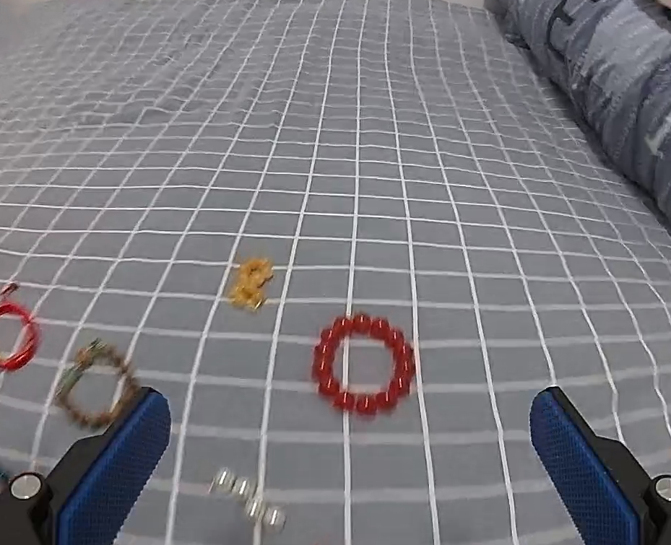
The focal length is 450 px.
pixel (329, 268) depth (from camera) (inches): 14.2
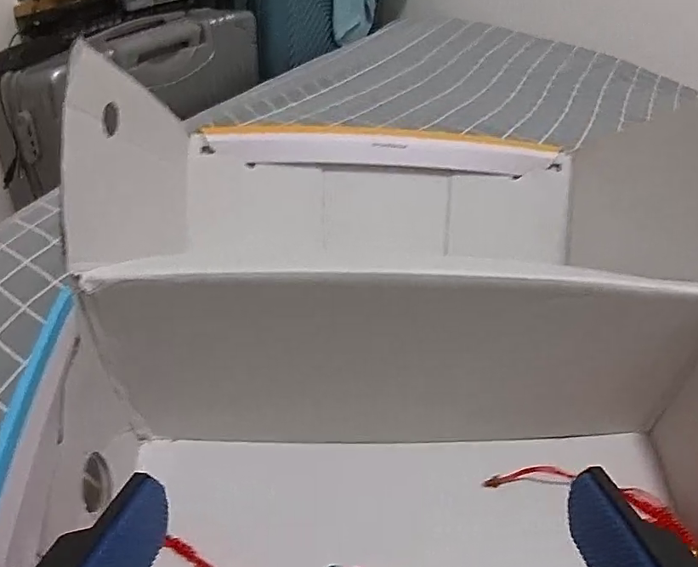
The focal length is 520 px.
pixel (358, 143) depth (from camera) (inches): 17.3
